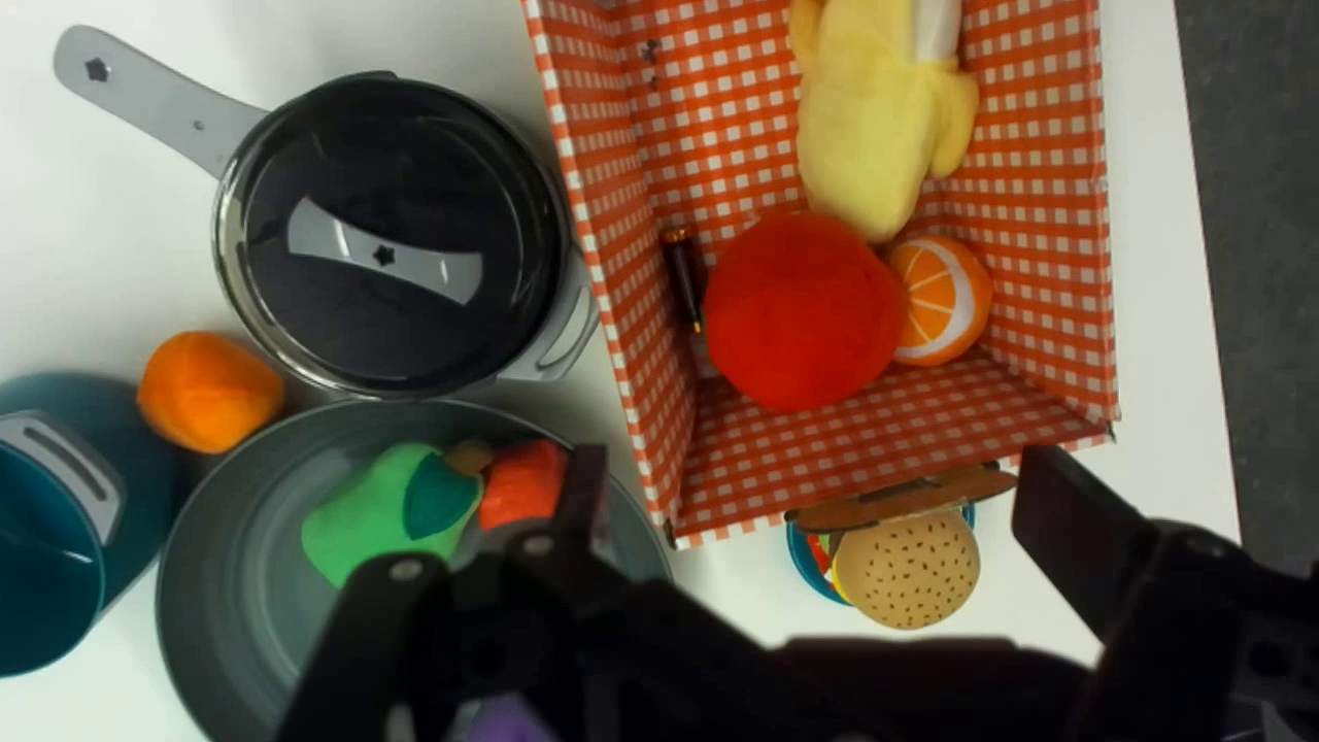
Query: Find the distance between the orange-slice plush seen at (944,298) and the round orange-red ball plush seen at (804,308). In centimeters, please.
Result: Roughly 6.9 cm.
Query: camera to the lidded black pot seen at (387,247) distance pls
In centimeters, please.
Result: Roughly 25.3 cm from the viewpoint.
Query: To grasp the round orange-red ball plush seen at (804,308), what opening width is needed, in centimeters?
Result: Maybe 7.9 cm.
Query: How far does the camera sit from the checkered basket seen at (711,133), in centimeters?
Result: It's roughly 33.8 cm from the lens.
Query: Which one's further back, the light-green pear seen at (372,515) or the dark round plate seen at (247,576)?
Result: Probably the dark round plate.
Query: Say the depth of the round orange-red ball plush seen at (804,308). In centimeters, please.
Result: Its depth is about 28.7 cm.
